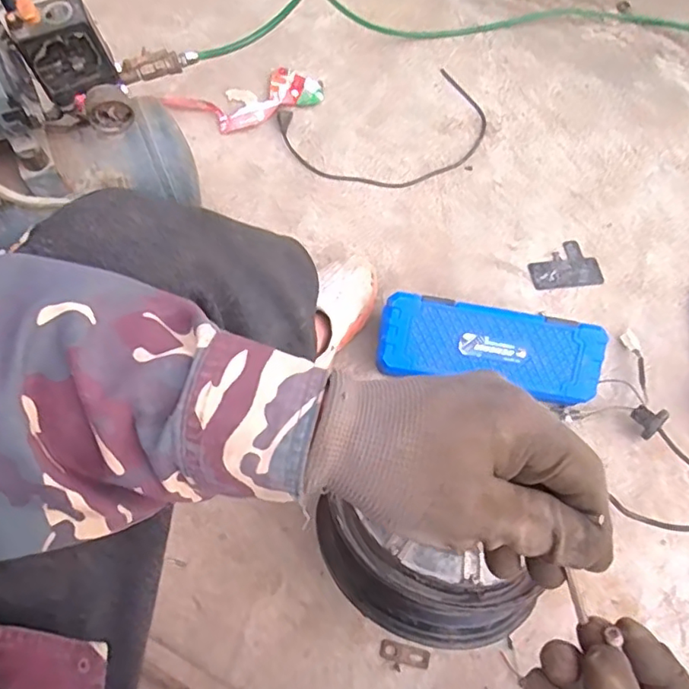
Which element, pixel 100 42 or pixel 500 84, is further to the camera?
pixel 500 84

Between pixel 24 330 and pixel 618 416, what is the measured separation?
31.94 inches

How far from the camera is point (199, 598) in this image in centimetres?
74.1

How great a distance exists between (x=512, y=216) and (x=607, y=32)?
51.4 cm

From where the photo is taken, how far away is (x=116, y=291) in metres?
0.29

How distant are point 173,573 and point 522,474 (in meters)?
0.64

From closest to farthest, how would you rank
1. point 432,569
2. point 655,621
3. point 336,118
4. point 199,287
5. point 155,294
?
point 155,294, point 199,287, point 432,569, point 655,621, point 336,118

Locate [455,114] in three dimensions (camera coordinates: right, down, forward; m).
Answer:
(0.200, -0.415, 1.026)

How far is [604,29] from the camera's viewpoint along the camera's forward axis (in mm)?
1143

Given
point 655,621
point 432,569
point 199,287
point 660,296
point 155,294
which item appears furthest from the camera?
point 660,296

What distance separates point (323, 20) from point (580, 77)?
499mm

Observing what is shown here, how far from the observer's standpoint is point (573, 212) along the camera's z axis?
963 mm

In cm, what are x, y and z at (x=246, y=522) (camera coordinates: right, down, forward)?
(-13.4, 24.1, 77.3)

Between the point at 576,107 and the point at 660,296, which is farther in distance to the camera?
the point at 576,107

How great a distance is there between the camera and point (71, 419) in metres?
0.26

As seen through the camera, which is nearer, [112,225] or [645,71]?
[112,225]

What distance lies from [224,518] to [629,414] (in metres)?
0.59

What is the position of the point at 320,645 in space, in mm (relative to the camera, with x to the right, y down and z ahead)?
(-30, 377, 712)

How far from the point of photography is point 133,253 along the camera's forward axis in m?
0.33

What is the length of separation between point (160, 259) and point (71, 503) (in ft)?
0.48

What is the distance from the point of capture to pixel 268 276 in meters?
0.53

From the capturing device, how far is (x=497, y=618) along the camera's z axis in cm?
57.7

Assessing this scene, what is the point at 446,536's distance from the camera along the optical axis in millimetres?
233
